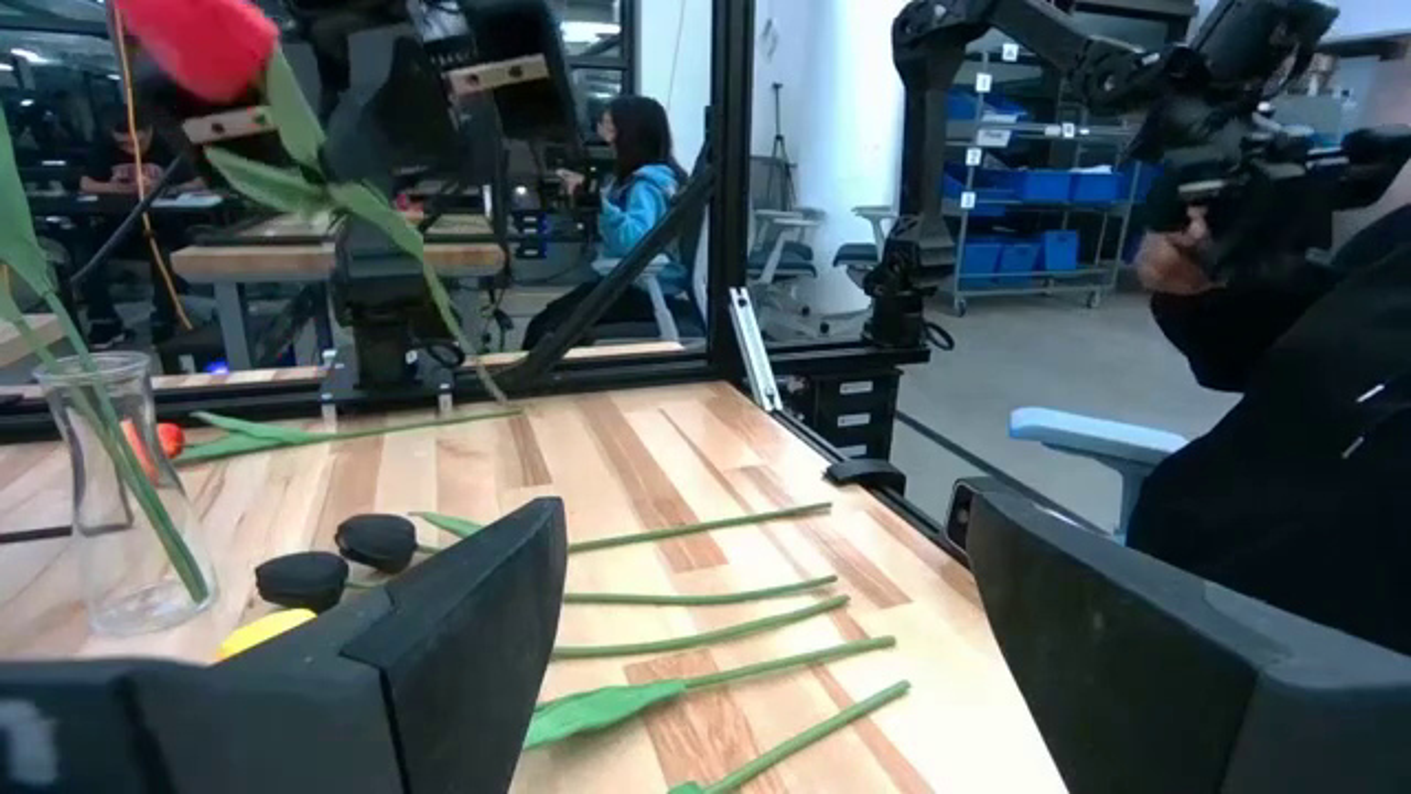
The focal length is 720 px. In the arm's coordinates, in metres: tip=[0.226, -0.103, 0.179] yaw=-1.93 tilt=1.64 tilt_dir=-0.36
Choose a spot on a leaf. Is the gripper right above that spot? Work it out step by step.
Leaf: pixel (272, 186)
Where the gripper would land: below the picture
Offset right in the picture ≈ -0.195 m
Offset up in the picture ≈ 0.208 m
Picture right, in the arm's axes = (cos(yaw), sin(yaw)) = (cos(-1.93), sin(-1.93)) = (-0.352, -0.936)
Picture up, in the arm's axes = (-sin(yaw), cos(yaw)) = (0.936, -0.352)
Move = offset right · picture right + offset up · picture up = -0.195 · (-0.352, -0.936) + 0.208 · (0.936, -0.352) = (0.263, 0.109) m
New position = tip + move = (0.226, -0.103) + (0.263, 0.109) = (0.489, 0.006) m
Distance to move = √(0.263² + 0.109²) = 0.285 m
Lined up (within 0.02 m)? 0.285 ≥ 0.02, so no
